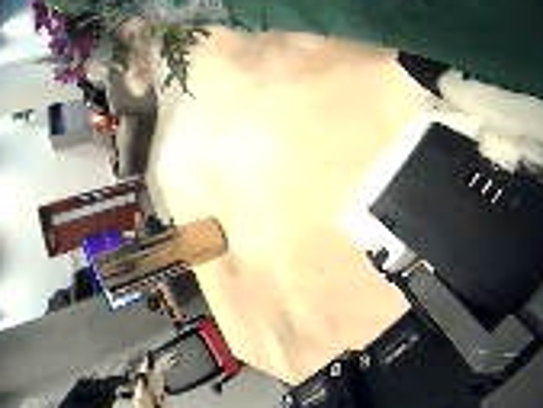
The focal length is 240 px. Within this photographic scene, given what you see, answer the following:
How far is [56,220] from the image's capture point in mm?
3292

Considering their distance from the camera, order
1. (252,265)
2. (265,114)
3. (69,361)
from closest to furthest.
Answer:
(265,114)
(252,265)
(69,361)

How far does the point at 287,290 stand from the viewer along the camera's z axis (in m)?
0.430

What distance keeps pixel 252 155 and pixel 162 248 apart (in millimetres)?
271

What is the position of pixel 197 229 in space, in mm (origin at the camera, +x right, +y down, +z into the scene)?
(-165, 58, 529)

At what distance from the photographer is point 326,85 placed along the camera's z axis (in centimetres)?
26.1

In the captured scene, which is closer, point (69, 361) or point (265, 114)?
point (265, 114)

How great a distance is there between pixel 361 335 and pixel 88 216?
15.308ft

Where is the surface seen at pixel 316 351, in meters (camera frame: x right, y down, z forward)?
(0.086, 0.279, 0.412)

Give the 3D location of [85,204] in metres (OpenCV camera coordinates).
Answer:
(-3.270, -0.006, 3.604)

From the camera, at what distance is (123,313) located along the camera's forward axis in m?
2.110

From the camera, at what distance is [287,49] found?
28.5 centimetres

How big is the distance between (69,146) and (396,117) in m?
5.135

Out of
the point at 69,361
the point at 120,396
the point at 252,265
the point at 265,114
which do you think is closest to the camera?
the point at 120,396

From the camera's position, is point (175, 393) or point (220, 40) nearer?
point (220, 40)

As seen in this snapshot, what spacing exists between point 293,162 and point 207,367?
218.4cm

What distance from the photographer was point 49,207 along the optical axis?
3162 millimetres

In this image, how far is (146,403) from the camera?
22.5 centimetres

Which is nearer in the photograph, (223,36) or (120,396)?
(120,396)

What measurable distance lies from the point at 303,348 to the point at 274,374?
0.769ft

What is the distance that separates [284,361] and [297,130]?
51.7 centimetres

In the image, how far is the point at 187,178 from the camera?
2.121 feet

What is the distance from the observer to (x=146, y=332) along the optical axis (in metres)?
2.146
